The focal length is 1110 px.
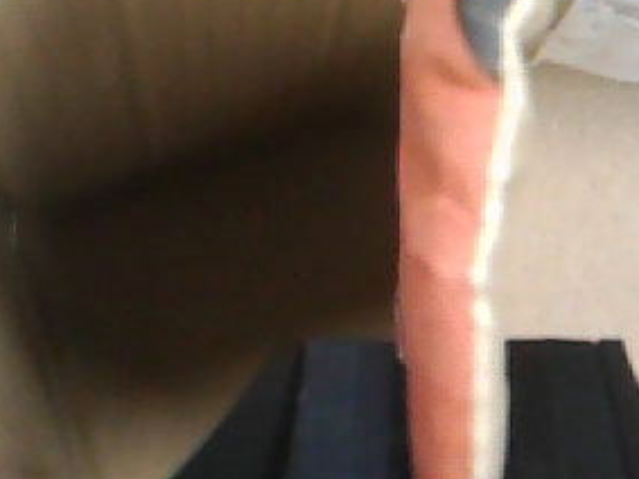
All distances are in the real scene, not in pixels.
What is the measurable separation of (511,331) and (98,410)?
7.90 inches

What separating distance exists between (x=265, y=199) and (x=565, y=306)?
20.3 centimetres

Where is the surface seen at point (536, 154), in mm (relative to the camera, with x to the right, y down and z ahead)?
(37, -14, 190)

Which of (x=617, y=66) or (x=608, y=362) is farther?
(x=617, y=66)

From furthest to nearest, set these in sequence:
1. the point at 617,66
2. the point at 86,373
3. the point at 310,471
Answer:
the point at 86,373 → the point at 617,66 → the point at 310,471

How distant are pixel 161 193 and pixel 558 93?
221 mm

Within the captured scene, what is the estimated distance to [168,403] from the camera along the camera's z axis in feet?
1.20

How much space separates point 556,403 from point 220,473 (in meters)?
0.03

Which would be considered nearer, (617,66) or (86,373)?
(617,66)

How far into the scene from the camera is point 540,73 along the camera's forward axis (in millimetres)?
180

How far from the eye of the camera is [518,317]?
0.623ft

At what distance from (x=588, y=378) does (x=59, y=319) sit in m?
0.28

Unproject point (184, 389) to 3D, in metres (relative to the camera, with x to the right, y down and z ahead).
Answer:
(-0.042, 0.047, 0.370)

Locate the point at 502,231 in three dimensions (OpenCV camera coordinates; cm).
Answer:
(3.1, -0.1, 19.0)

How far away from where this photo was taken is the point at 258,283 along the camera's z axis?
377mm

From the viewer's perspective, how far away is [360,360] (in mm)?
100

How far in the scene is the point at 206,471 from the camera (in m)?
0.09

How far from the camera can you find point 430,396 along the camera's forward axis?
0.291ft

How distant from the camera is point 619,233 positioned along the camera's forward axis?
0.20 meters

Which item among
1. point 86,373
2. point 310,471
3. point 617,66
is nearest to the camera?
point 310,471

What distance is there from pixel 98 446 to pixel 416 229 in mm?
276

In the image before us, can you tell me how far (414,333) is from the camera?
93 millimetres
